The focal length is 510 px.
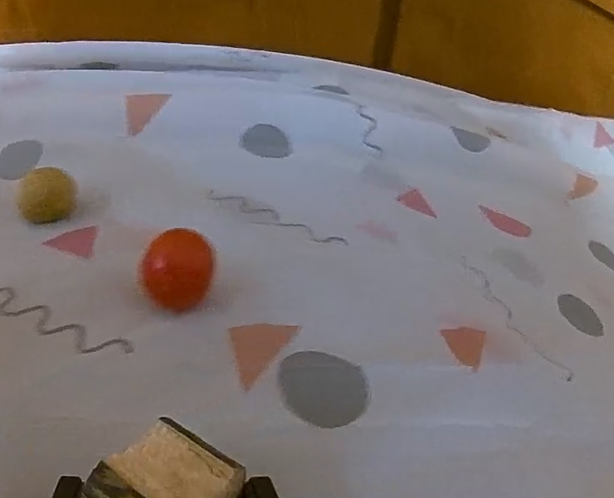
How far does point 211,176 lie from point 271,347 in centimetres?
11.7

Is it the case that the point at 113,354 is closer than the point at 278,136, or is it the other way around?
the point at 113,354

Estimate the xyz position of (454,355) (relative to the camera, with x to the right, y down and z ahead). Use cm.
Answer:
(5.7, 3.7, 18.4)

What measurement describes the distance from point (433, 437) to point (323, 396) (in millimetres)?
38

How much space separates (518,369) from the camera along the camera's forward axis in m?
0.19

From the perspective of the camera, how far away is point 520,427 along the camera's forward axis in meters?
0.16

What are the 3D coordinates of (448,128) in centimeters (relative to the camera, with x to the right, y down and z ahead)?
(9.4, -7.9, 31.6)

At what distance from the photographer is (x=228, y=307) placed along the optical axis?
7.06 inches

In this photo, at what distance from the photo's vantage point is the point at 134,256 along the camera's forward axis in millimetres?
194

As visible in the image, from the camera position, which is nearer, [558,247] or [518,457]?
[518,457]

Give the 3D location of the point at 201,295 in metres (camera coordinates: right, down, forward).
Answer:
(-0.036, 0.016, 0.169)

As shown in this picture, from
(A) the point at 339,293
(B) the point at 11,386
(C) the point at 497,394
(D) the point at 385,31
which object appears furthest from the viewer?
(D) the point at 385,31

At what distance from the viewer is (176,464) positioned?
99 mm

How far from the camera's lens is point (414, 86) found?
43.3cm

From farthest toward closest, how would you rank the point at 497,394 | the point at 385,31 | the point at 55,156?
the point at 385,31, the point at 55,156, the point at 497,394

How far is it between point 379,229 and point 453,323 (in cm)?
6.6

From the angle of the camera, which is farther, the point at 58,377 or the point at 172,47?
the point at 172,47

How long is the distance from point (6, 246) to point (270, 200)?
12.4 cm

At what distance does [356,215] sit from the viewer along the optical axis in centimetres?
25.4

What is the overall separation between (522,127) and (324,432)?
15.27 inches

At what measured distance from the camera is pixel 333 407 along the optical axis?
150mm

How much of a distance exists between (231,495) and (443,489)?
6.9cm

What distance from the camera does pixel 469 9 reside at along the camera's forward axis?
422 millimetres
